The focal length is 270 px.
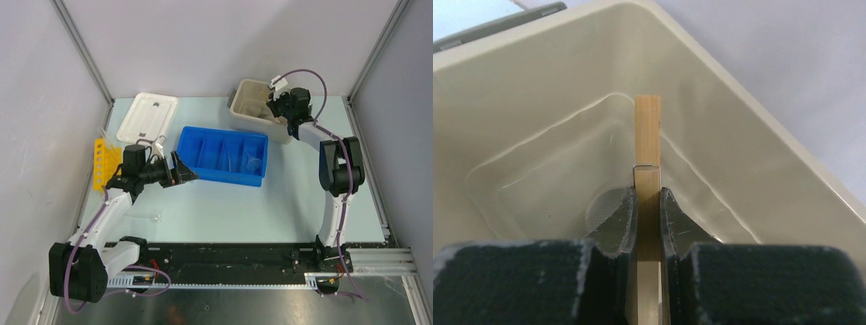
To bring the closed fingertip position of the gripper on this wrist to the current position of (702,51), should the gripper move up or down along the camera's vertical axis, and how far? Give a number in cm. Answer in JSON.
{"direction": "up", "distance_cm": 10.2}

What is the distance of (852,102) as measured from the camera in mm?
234

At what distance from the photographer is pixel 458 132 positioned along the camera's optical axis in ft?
0.604

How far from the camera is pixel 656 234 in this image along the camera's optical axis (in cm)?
12.7

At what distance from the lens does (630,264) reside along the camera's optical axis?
0.072 metres

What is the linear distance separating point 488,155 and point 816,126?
0.316 metres

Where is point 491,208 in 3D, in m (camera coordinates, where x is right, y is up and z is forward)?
(-0.150, -0.041, 0.244)

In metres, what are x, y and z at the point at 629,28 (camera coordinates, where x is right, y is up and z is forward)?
(-0.019, 0.111, 0.215)

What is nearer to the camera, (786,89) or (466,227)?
(466,227)

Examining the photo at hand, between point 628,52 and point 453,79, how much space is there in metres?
0.134

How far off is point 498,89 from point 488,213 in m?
0.119

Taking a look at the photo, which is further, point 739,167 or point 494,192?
point 494,192

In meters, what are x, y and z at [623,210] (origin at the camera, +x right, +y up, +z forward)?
(-0.012, -0.019, 0.107)

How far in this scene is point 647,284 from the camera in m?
0.125

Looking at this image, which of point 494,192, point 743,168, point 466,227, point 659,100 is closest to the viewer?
point 659,100

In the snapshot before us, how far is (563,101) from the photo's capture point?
242 mm

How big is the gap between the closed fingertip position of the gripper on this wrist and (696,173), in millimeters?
132

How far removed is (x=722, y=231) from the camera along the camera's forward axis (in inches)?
10.95

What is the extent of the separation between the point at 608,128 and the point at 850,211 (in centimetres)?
23.8

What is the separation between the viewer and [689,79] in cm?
21.6

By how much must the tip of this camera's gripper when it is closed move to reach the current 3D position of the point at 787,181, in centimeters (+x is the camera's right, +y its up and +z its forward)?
(10.3, 0.4, 4.9)

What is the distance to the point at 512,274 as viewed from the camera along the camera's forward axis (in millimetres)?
32

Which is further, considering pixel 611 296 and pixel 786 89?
pixel 786 89

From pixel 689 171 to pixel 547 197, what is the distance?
0.484 ft

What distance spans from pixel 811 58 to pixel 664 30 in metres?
0.131

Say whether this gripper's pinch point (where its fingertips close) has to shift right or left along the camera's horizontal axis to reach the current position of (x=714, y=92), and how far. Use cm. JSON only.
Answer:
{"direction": "right", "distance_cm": 5.0}

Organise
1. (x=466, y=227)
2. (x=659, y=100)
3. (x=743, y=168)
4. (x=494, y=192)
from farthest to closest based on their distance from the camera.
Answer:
(x=494, y=192)
(x=743, y=168)
(x=466, y=227)
(x=659, y=100)
